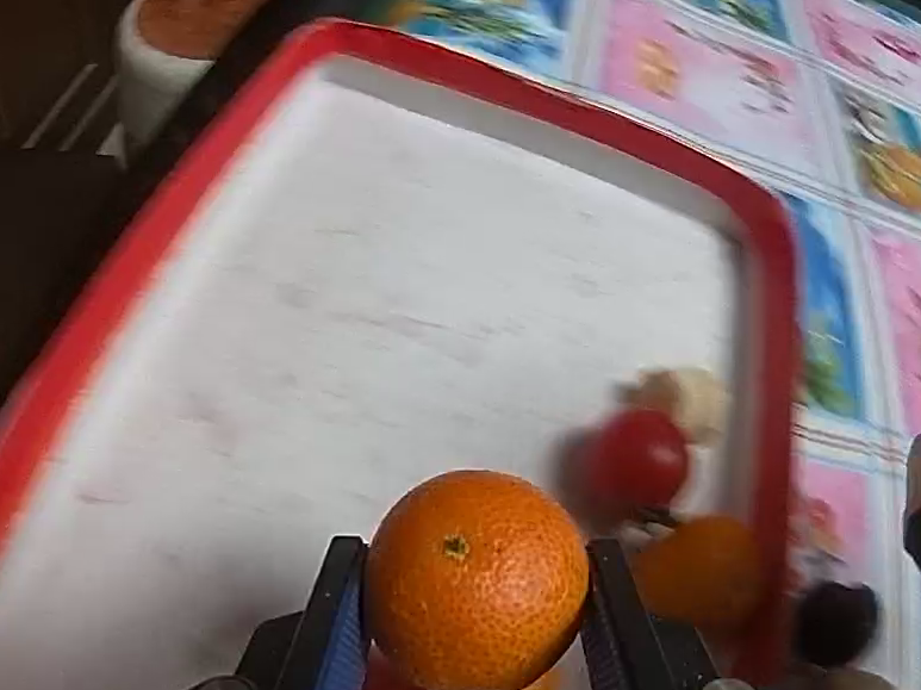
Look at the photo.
Splitting the picture with one vertical line so the tomato @ (639, 452) and the orange @ (473, 570) land on different sides, which side gets the tomato @ (639, 452): right or left?
right
Say someone nudges the tomato @ (639, 452) straight toward the middle of the picture. Would it slide left or right?
left
If a flash went off at the camera, which object would its light reach last, the tomato @ (639, 452) or the orange @ (473, 570)?
the tomato
